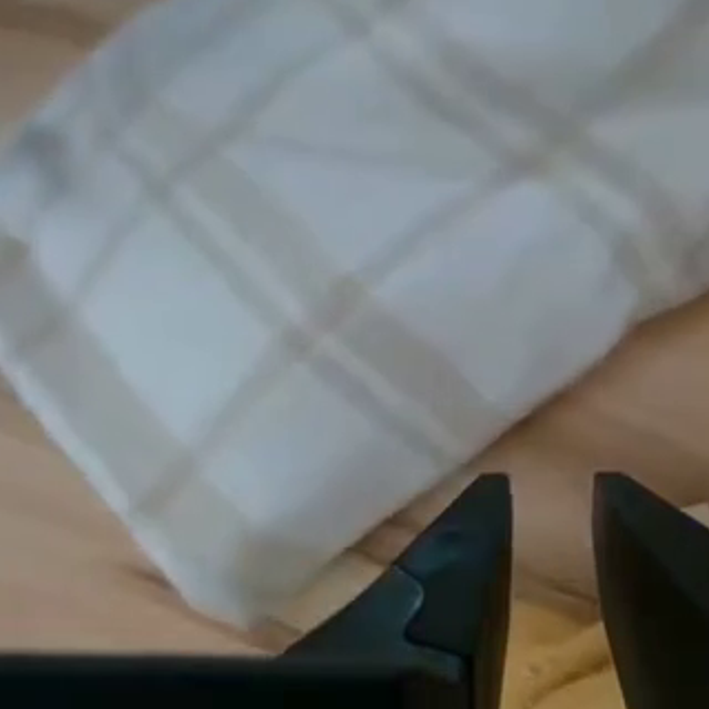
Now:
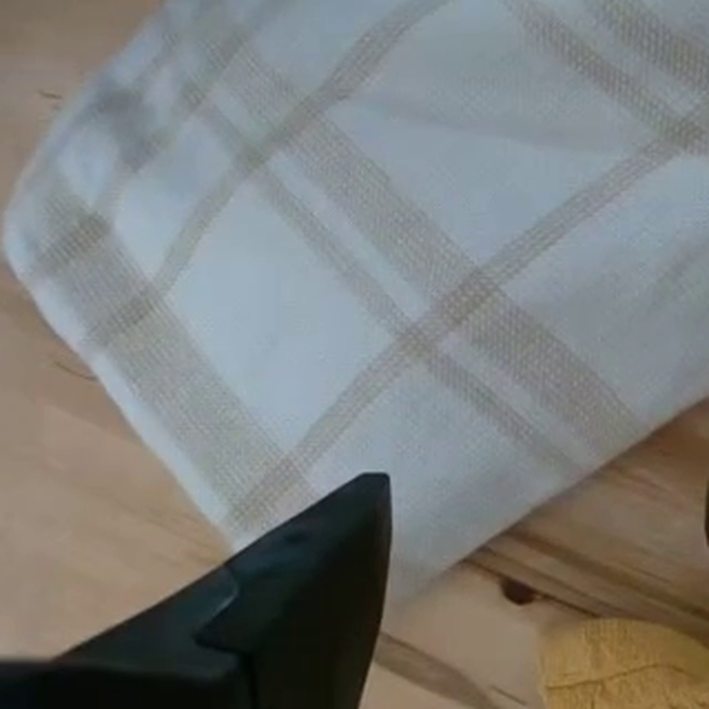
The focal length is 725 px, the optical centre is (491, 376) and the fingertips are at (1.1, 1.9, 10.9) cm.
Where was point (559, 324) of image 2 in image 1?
[422, 324]
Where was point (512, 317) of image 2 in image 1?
[380, 319]
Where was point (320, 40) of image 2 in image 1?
[217, 89]
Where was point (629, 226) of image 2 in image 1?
[478, 240]
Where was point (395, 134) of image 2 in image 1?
[281, 165]
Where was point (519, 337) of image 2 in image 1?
[387, 336]
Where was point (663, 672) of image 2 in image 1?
[523, 638]
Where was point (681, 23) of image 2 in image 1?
[513, 75]
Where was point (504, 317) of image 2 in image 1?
[373, 319]
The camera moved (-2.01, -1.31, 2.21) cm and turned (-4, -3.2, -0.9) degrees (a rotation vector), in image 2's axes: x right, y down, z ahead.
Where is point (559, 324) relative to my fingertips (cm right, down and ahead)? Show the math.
Match in image 1: (422, 324)
Lens distortion: small
Without the rotation = (422, 324) rotated by (4, 3.2, 0.9) degrees = (464, 272)
Parallax in x = 464 − 559 = -95 px
Pixels from centre = 464 − 491 = -27 px
Depth = (focal length × move right − pixels from centre × move ahead) ÷ parallax = (725 × (-2.01) − (-27) × 2.21) ÷ (-95) = (-1457.25 − (-59.67)) ÷ (-95) = -1397.58 ÷ (-95) = 14.7 cm
Right of the camera = (x − centre x) × depth ÷ focal length = (559 − 491) × 14.7 ÷ 725 = 1.4 cm
Down from the camera = (y − centre y) × depth ÷ focal length = (324 − 376) × 14.7 ÷ 725 = -1.1 cm
Offset = (right, down, depth) − fingertips = (1.4, -1.1, 14.7) − (1.1, 1.9, 10.9) = (0.3, -3.0, 3.8) cm
Would closing now pinch that exact spot? no
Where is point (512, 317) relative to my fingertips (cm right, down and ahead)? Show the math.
Match in image 1: (380, 319)
Lens distortion: small
Without the rotation = (380, 319) rotated by (4, 3.2, 0.9) degrees = (422, 267)
Parallax in x = 422 − 512 = -90 px
Pixels from centre = 422 − 491 = -69 px
Depth = (focal length × move right − pixels from centre × move ahead) ÷ parallax = (725 × (-2.01) − (-69) × 2.21) ÷ (-90) = (-1457.25 − (-152.49)) ÷ (-90) = -1304.76 ÷ (-90) = 14.5 cm
Right of the camera = (x − centre x) × depth ÷ focal length = (512 − 491) × 14.5 ÷ 725 = 0.4 cm
Down from the camera = (y − centre y) × depth ÷ focal length = (317 − 376) × 14.5 ÷ 725 = -1.2 cm
Offset = (right, down, depth) − fingertips = (0.4, -1.2, 14.5) − (1.1, 1.9, 10.9) = (-0.7, -3.1, 3.6) cm
Would closing now pinch that exact spot? no
